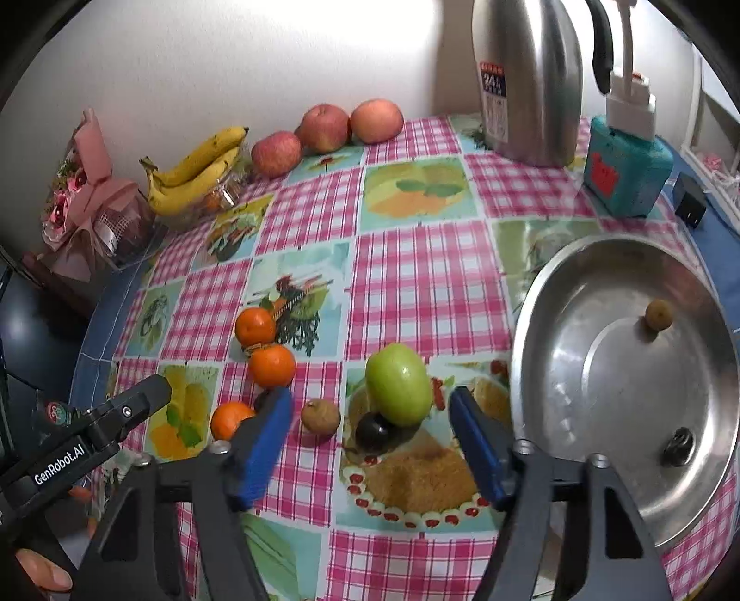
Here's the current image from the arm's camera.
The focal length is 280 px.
To pick up the brown fruit at (319,416), how wide is it across?
A) 9 mm B) 15 mm C) 25 mm D) 5 mm
C)
